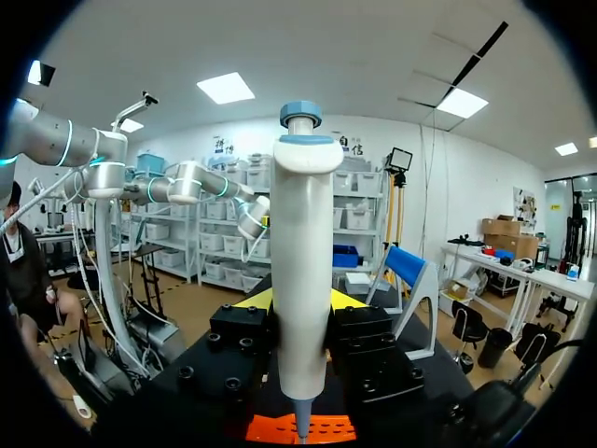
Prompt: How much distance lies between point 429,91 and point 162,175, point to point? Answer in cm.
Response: 452.2 cm

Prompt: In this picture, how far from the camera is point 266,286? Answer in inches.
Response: 35.7 in

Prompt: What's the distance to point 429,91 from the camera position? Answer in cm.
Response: 161.5 cm

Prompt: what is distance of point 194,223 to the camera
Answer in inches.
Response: 108.8 in

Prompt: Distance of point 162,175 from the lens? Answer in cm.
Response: 305.6 cm

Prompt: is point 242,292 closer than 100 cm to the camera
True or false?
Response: false

